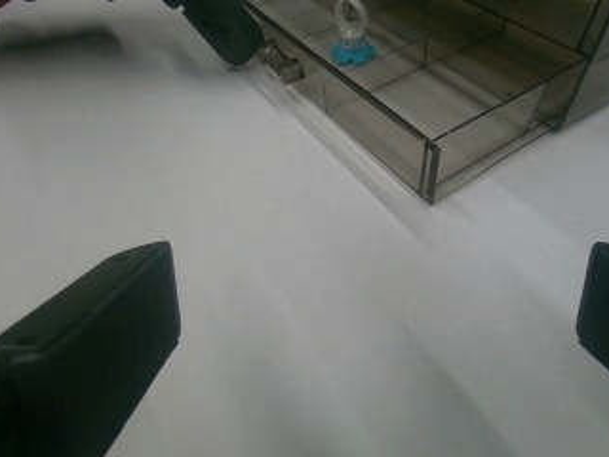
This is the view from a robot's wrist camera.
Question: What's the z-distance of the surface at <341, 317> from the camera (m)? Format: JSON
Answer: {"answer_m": 0.141}

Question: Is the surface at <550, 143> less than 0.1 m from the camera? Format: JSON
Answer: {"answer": false}

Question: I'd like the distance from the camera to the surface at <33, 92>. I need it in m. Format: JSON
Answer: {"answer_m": 0.248}

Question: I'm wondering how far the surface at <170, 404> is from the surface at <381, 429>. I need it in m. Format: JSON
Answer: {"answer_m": 0.064}

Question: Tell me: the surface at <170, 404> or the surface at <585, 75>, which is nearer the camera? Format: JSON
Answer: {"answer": "surface at <170, 404>"}

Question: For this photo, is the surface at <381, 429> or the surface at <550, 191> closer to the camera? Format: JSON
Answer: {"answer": "surface at <381, 429>"}

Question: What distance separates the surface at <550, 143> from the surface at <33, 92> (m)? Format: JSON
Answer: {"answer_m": 0.282}

